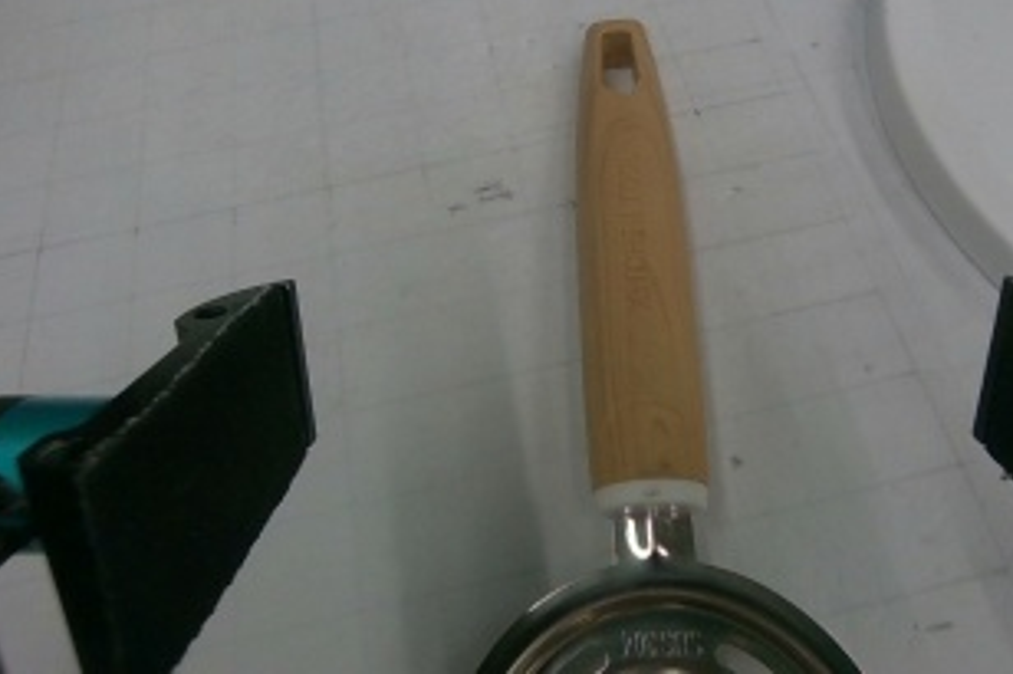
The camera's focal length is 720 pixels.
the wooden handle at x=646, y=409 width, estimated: 2 cm
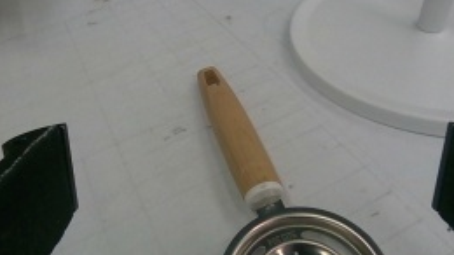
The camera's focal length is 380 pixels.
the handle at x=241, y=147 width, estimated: 2 cm
